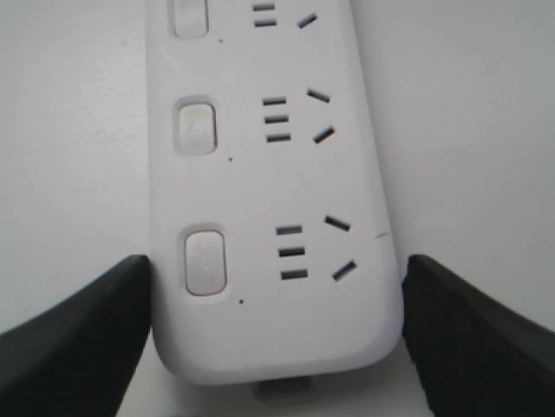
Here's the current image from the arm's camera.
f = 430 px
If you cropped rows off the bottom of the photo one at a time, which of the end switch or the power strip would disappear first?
The power strip.
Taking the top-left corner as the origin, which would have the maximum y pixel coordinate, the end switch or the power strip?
The power strip.
